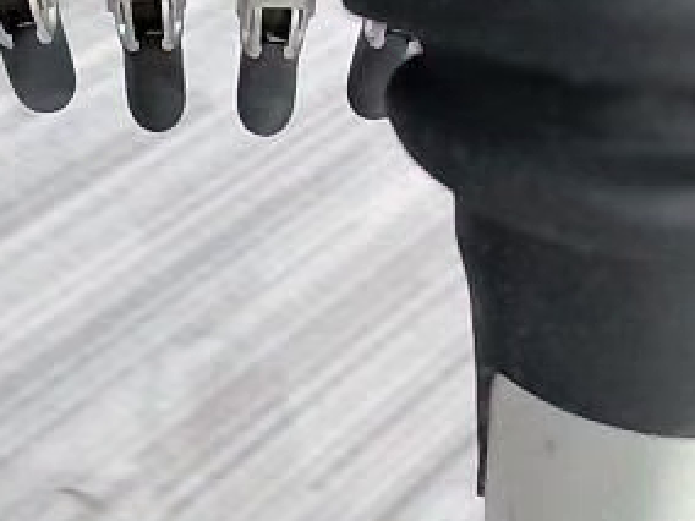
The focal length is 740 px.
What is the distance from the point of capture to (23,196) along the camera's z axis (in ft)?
1.692

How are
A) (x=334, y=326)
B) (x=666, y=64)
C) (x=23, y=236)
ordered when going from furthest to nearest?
(x=334, y=326)
(x=23, y=236)
(x=666, y=64)

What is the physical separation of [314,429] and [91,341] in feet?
0.686

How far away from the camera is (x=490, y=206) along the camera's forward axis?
6.8 cm

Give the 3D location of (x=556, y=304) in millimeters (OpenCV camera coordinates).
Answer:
(18, 4, 70)

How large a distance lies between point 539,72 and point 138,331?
53.2 cm

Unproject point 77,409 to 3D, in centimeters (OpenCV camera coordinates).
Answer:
(-20.4, 11.2, 52.8)

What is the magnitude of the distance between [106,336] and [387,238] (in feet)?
0.891

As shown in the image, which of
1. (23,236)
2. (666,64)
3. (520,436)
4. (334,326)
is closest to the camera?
(666,64)

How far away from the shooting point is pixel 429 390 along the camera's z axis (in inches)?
27.34

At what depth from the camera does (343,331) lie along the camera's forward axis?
2.157 ft

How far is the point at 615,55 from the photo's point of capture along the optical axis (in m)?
0.056

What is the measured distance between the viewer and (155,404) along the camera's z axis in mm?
560

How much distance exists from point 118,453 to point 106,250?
15.7 cm

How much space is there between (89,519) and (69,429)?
7.2cm

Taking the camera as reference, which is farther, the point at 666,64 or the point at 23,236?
the point at 23,236

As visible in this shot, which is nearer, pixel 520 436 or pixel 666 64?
pixel 666 64

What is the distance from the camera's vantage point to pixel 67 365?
0.527 metres

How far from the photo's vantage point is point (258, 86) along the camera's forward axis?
0.187m

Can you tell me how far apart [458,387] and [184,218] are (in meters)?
0.302

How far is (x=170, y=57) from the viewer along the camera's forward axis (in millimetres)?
176

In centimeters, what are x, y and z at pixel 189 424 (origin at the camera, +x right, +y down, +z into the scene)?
(-12.7, 13.2, 57.5)
